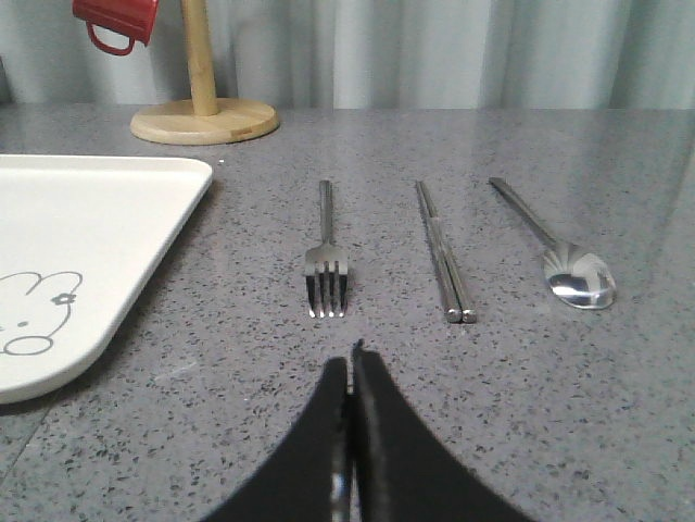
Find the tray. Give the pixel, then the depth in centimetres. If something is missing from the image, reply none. column 88, row 238, 33.7 cm
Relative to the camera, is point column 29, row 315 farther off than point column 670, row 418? Yes.
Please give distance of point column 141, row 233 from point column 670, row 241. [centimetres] 33.9
